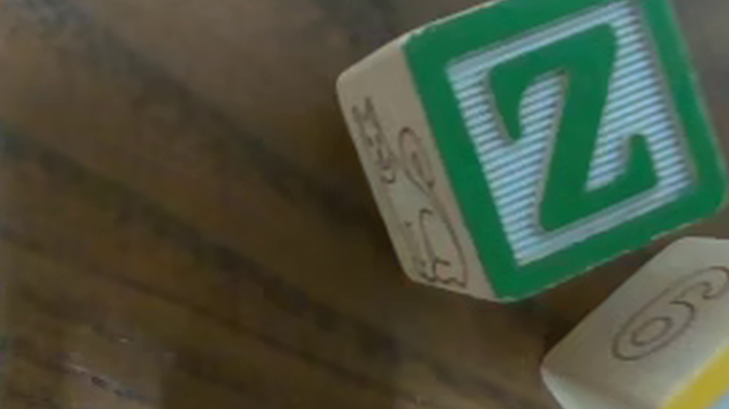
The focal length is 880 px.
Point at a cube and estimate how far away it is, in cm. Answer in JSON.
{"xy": [528, 127], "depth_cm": 9.0}
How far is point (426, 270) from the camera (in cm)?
11.0
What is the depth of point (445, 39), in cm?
8.8
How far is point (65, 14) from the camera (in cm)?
11.1
